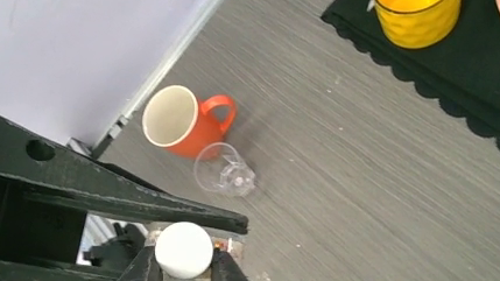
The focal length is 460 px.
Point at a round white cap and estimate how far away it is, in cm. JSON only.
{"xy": [183, 250], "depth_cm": 12.7}
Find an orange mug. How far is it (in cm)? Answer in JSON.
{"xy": [180, 117], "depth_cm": 61.4}
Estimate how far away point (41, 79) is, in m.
0.693
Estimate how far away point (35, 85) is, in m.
0.693
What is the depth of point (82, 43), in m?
0.693
